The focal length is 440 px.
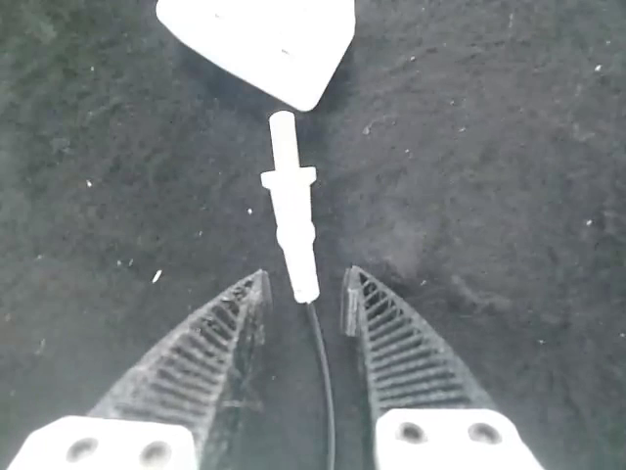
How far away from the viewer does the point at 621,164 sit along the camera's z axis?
133 millimetres

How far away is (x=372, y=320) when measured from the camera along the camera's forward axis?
10.8 centimetres

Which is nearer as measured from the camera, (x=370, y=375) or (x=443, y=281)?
(x=370, y=375)

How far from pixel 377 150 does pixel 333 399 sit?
80mm

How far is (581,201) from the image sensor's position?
135 mm

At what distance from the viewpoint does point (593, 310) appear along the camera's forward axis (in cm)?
13.6

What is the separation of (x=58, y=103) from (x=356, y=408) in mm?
137

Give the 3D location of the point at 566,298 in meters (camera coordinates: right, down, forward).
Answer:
(0.079, 0.022, 0.137)

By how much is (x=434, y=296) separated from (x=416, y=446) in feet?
0.230

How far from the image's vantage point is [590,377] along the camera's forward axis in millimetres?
138

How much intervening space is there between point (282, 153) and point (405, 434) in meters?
0.077

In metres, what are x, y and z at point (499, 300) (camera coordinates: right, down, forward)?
(0.059, 0.022, 0.138)

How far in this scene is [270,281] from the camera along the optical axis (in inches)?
5.60

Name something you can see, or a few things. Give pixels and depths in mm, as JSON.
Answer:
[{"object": "white outlet socket", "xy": [256, 40], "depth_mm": 119}, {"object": "loose white two-prong plug", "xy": [293, 221], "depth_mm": 127}]

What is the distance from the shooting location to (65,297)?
0.147 meters

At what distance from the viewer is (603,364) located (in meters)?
0.137
